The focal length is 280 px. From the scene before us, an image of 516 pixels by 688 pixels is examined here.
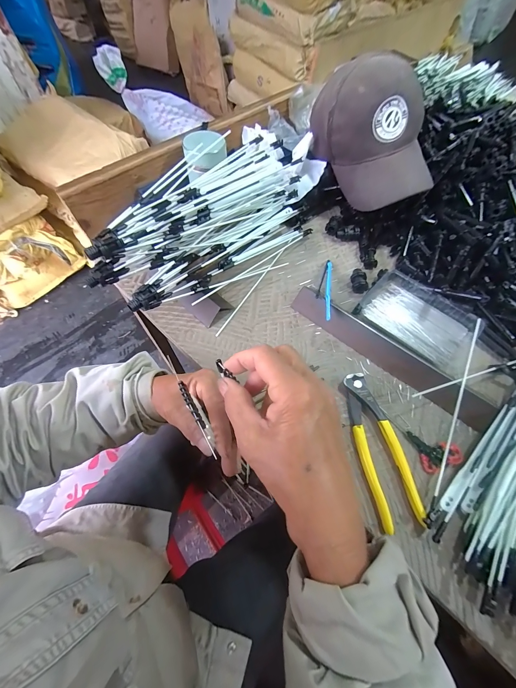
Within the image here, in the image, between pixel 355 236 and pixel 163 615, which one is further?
pixel 355 236

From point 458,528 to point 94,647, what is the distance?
1.077ft

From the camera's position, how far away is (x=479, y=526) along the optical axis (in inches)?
10.50

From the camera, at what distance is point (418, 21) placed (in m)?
0.708

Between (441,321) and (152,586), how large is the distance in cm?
51.7

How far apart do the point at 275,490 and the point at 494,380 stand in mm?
370

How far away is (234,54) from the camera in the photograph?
1.980m

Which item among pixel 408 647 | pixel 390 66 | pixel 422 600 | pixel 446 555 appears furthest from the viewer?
pixel 390 66

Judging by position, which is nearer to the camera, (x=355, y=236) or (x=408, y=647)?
(x=408, y=647)

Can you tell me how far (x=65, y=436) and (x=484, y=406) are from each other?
1.525 ft

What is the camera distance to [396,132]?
1.394 ft

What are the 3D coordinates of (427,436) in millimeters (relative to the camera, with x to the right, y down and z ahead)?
(201, 110, 328)

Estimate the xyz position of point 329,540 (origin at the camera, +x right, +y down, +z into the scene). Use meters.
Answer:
(0.038, 0.105, 0.148)

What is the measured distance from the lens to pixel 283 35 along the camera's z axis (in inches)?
65.75

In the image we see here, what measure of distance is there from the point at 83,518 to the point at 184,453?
178 millimetres

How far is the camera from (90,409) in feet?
0.935

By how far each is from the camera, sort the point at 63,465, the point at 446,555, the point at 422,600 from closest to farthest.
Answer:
the point at 422,600 < the point at 446,555 < the point at 63,465

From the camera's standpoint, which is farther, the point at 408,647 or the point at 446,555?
the point at 446,555

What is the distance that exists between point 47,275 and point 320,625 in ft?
5.837

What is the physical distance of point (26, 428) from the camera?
0.917 ft

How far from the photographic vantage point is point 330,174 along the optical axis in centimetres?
51.1

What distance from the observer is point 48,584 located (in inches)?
7.49

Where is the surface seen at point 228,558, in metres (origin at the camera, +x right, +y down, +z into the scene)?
(-0.047, 0.348, 0.450)
